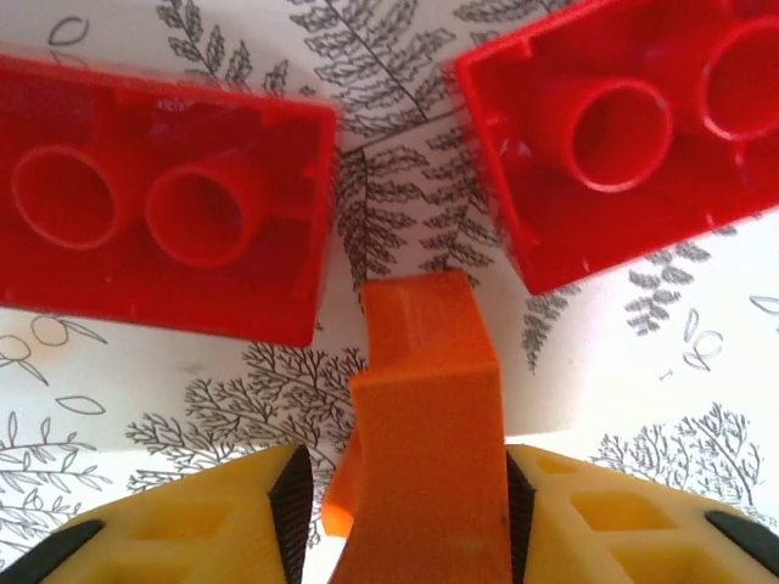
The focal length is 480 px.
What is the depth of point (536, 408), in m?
0.100
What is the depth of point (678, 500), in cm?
6.6
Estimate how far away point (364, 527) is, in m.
0.063
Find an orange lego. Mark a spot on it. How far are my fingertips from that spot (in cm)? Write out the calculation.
Where the fingertips would meet: at (402, 466), depth ~ 9.4 cm
Orange lego: at (420, 483), depth ~ 6.1 cm
Forward = object depth - fingertip depth = 6.1 - 9.4 = -3.3 cm
Right of the fingertips ~ 0.2 cm
Down from the fingertips ~ -1.0 cm
Straight-line distance = sqrt(forward**2 + right**2 + down**2) = sqrt((-3.3)**2 + 0.2**2 + (-1.0)**2) = 3.5 cm
